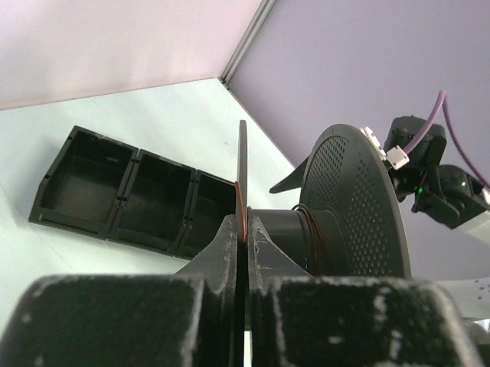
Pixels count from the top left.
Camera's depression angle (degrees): 44°
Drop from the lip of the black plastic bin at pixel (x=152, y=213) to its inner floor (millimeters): 78 mm
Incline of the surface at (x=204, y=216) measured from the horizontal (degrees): 1°
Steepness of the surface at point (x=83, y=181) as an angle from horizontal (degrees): 1°
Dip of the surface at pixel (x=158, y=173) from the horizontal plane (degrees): 89°
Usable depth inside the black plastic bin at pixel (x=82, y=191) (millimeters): 78 mm
